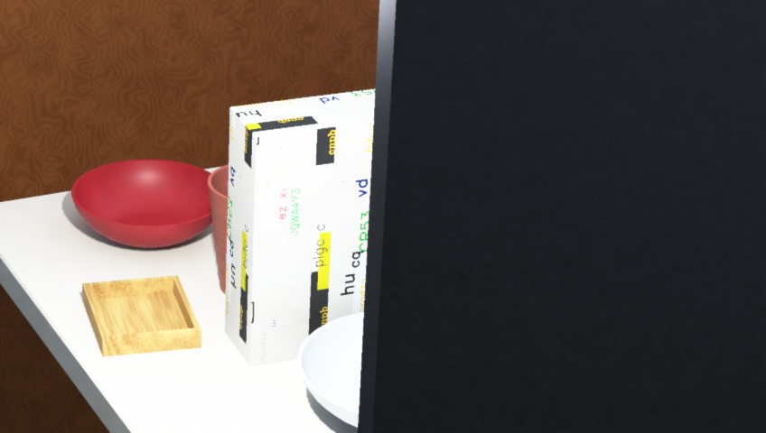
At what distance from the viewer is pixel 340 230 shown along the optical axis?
2.125m

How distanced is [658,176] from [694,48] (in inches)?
3.32

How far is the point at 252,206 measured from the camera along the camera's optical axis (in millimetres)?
2088

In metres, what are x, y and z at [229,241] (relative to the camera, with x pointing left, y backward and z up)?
(0.125, -2.152, -0.020)

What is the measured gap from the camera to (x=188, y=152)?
9.022 ft

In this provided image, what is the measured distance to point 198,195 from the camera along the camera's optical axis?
238.3 centimetres

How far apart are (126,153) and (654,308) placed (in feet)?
3.770

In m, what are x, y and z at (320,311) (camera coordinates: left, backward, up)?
(0.051, -2.152, -0.078)

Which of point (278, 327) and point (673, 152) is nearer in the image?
point (673, 152)

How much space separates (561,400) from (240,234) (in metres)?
0.527

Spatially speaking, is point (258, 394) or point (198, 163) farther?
point (198, 163)

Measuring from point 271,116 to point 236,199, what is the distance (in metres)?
0.078

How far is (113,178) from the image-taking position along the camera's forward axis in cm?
238.8

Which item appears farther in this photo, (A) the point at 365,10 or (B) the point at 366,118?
(A) the point at 365,10

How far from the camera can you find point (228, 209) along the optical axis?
7.031 feet

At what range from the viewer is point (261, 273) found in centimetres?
211.3

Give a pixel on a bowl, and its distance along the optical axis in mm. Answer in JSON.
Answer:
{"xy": [144, 201], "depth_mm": 2391}

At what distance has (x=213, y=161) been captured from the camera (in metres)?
2.769
